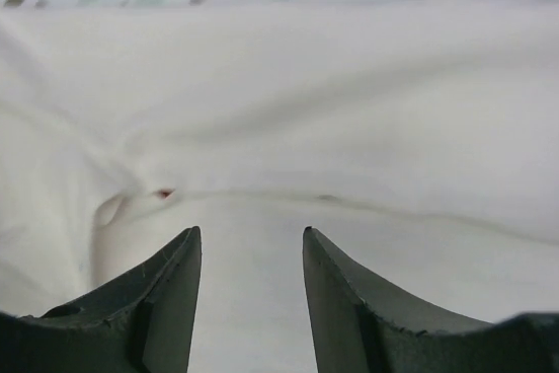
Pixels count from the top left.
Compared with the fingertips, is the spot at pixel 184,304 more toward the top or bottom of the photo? bottom
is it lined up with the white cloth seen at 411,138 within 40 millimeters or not no
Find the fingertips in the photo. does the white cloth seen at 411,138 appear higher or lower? higher
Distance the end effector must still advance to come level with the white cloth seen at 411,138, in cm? 8
